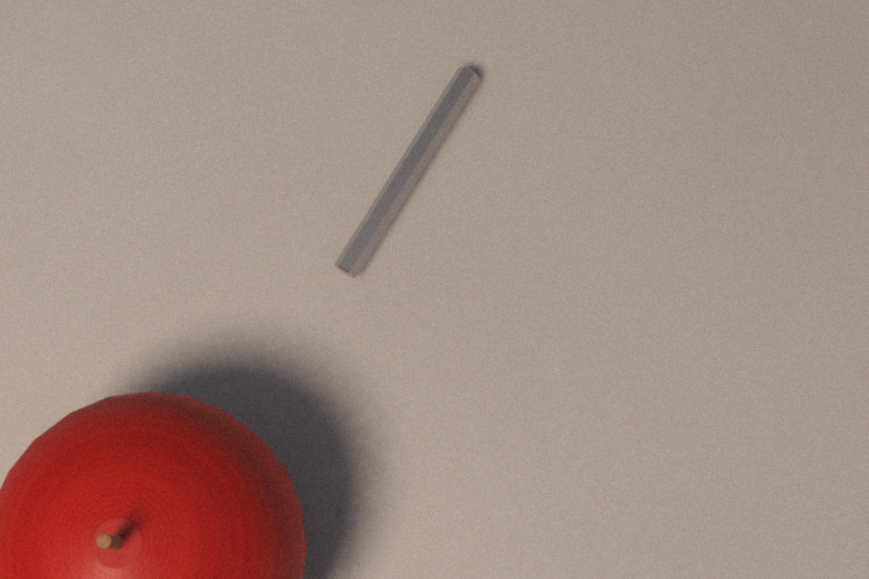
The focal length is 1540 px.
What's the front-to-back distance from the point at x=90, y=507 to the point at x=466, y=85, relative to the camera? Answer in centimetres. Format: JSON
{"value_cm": 6.9}
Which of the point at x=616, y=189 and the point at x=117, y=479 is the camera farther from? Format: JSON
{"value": "point at x=616, y=189"}
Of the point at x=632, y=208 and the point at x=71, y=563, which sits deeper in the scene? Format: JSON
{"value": "point at x=632, y=208"}
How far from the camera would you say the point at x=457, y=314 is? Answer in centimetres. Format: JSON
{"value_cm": 34.0}
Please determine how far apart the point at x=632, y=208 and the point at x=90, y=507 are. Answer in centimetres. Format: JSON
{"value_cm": 13.9}
